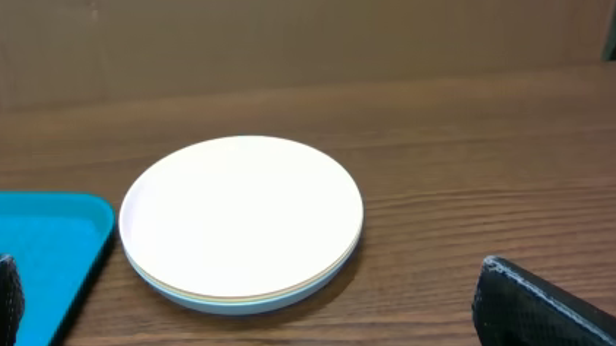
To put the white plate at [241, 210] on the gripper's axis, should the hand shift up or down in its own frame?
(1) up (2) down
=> (2) down
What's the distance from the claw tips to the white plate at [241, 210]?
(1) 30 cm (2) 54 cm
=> (1) 30 cm
